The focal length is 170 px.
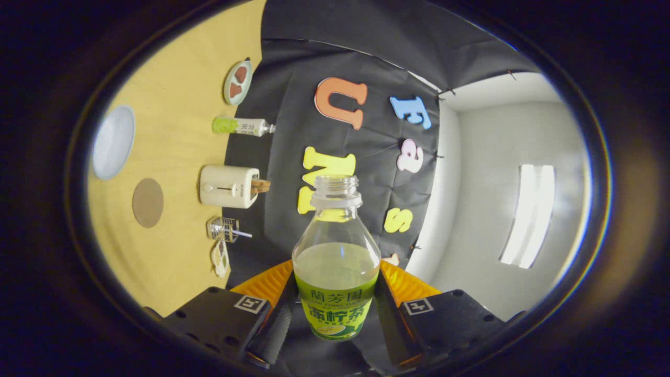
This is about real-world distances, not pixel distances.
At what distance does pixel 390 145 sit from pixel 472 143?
1110mm

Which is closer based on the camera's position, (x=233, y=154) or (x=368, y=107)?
(x=233, y=154)

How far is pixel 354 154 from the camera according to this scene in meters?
0.898

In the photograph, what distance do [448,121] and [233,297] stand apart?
1824 mm

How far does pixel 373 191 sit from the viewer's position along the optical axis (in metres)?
1.004

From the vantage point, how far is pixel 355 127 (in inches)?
33.50

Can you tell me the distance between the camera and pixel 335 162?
0.864 m

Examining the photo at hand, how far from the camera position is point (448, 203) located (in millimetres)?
1404

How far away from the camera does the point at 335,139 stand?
0.825 meters

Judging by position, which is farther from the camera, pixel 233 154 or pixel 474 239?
pixel 474 239

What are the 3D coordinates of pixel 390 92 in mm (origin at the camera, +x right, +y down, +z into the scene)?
(332, -748, 887)

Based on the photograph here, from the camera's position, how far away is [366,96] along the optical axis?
2.714 ft

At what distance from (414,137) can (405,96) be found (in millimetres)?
356

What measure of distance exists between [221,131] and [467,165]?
1918 millimetres

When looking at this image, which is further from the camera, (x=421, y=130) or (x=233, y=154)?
(x=421, y=130)

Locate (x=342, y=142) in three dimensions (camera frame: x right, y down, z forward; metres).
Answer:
(0.012, -0.295, 0.846)

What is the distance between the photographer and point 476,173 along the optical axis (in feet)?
4.074

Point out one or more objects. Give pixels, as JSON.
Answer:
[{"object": "table", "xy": [172, 94]}]
